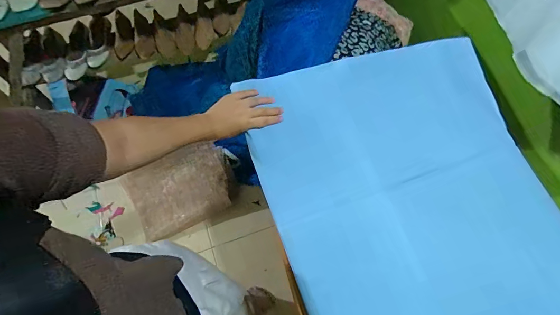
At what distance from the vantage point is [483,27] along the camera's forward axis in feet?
3.892

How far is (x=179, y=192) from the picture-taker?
1.250 m

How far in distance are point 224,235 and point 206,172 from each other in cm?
25.1

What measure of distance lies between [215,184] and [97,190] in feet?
1.584

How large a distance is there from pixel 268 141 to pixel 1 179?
62.6 centimetres

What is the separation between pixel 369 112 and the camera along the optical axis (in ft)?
2.658

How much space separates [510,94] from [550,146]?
218mm

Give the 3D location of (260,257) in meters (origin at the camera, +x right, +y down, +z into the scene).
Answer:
(-0.074, 0.372, 1.204)

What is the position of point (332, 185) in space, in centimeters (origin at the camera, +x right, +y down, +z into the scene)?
(14.6, 7.7, 89.4)

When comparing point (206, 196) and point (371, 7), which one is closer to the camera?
point (371, 7)

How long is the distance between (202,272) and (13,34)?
930mm

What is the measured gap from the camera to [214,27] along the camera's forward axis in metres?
1.350

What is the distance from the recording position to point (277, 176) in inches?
35.28

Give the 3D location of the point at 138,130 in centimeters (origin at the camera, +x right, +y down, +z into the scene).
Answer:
(-19.2, -3.7, 43.9)

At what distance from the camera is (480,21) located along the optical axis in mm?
1183

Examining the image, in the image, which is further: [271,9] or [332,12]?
[271,9]

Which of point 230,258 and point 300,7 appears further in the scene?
point 230,258

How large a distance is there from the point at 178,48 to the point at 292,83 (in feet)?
2.670

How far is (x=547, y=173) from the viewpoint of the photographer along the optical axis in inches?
38.40

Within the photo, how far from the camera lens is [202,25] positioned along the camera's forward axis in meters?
1.371

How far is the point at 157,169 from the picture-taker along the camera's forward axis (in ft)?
4.184

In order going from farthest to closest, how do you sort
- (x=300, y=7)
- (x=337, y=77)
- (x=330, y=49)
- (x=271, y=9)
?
1. (x=271, y=9)
2. (x=300, y=7)
3. (x=330, y=49)
4. (x=337, y=77)

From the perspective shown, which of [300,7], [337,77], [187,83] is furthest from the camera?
[187,83]
